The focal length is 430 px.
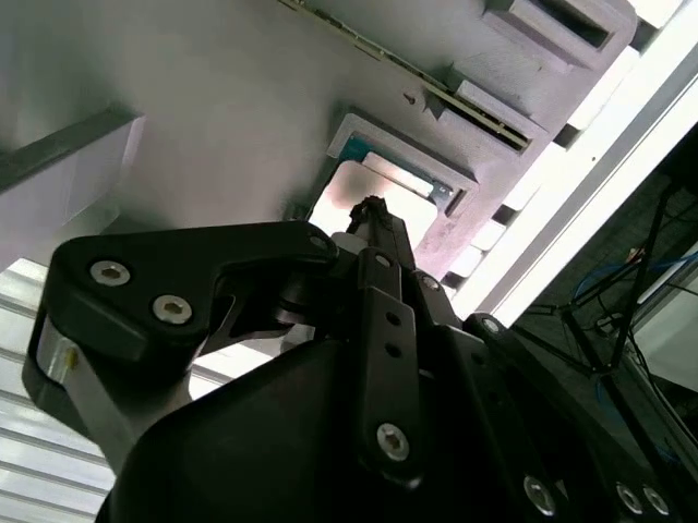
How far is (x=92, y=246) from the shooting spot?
7.9cm

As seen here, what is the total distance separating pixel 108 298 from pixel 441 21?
0.443 feet

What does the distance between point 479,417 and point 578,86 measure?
0.132 m

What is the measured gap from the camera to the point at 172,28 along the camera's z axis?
0.490 feet

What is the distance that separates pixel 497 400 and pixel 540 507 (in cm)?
2.3

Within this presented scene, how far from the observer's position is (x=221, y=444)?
6.1 centimetres

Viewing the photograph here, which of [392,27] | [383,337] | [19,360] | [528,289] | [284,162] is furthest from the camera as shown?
[19,360]

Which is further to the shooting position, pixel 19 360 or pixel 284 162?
pixel 19 360

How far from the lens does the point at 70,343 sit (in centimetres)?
7.4

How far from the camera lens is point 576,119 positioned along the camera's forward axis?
0.167 m

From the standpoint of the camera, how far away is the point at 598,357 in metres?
0.931

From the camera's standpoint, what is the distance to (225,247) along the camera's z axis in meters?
0.097

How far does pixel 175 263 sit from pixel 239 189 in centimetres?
10.0

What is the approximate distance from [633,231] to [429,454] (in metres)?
1.278

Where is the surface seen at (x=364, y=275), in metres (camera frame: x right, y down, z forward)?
(0.004, 0.004, 0.113)

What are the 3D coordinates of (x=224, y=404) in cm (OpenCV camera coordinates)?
(-1.9, 2.3, 6.7)

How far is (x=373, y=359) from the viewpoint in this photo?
8.1 cm

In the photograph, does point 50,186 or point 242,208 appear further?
point 242,208

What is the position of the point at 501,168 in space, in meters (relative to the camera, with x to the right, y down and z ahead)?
(0.061, -0.036, 0.171)

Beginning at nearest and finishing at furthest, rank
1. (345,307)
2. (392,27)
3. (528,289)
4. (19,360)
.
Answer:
(345,307)
(392,27)
(528,289)
(19,360)

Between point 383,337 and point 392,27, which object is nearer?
point 383,337

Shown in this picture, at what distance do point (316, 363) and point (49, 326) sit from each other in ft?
0.156

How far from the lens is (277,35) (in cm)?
14.9
